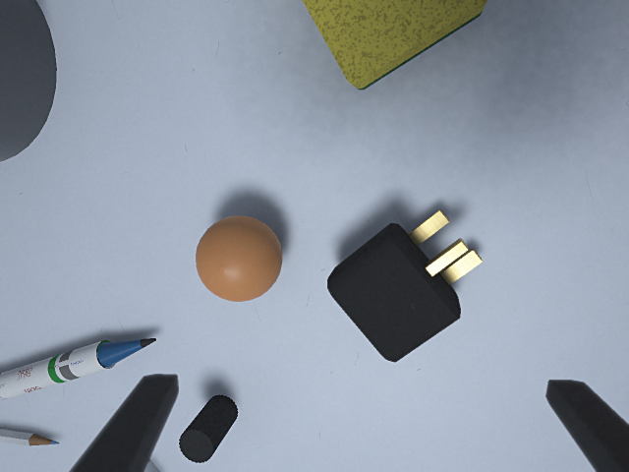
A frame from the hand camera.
How far does the cap seen at (208, 429) sit from the ball seen at (239, 259)?
=> roughly 3.5 in
From the camera's point of view, which is nearer: the cap seen at (208, 429) or the charger seen at (401, 287)?
=> The charger is closer.
Could you estimate how far the ball seen at (239, 259) is from the camera?
=> Estimated at 7.8 in.
is the camera less than 5.2 in away from the marker seen at (67, 366)
(yes/no)
=> No.
Guess how far the spot at (207, 370) is from the lens.
=> The spot at (207, 370) sits about 10.1 in away.
How much more remote from the camera is the spot at (294, 213) than the spot at (360, 62)?
=> 1.9 in behind.
